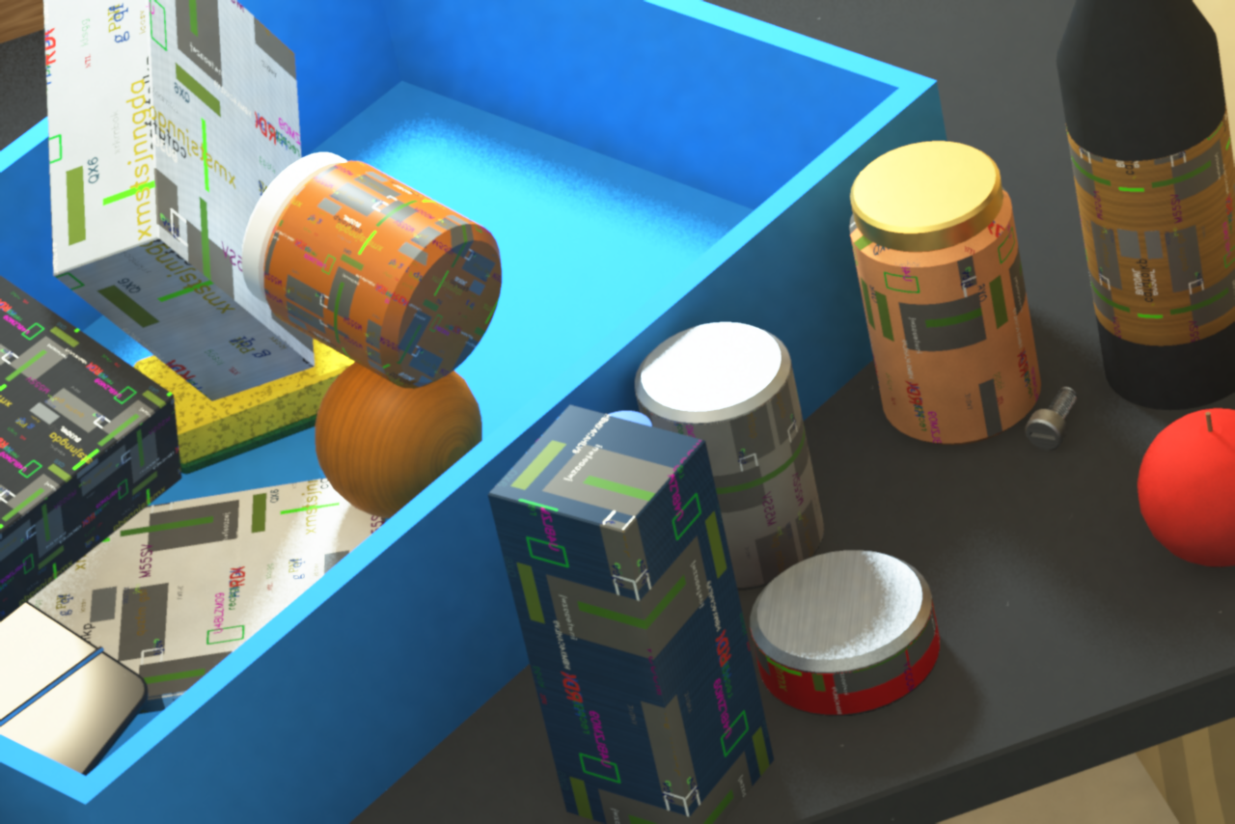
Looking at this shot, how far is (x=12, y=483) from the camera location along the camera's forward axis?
2.529 meters

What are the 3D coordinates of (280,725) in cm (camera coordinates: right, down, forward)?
(-15.2, 14.1, 243.9)

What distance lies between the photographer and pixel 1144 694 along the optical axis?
2.470 meters

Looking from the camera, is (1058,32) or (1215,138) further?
(1058,32)

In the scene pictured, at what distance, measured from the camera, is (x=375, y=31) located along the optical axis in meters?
2.937

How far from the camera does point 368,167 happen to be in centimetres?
261.0

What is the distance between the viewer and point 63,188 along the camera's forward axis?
262.2 centimetres

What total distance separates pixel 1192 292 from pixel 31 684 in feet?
1.906

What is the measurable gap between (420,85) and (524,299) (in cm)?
21.5

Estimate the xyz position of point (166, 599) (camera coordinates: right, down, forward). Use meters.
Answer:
(-0.219, 0.091, 2.632)

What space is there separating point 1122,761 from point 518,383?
2.756ft

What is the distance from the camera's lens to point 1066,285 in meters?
2.720

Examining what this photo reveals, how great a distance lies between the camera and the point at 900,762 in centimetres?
246.3

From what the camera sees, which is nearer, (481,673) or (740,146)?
(481,673)

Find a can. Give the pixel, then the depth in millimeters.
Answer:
(743, 437), 2519 millimeters

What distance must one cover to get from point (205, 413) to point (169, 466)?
0.120 meters

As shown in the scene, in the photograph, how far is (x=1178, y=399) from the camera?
8.605ft
